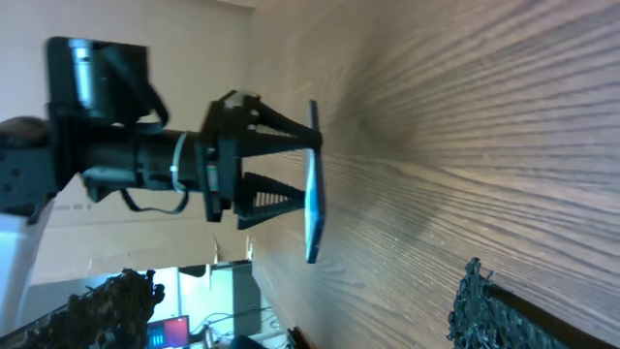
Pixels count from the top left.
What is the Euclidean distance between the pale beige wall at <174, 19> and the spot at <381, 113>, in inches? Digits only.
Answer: 29
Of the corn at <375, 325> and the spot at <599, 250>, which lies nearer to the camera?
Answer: not in the image
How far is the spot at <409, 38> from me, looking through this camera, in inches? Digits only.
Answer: 12
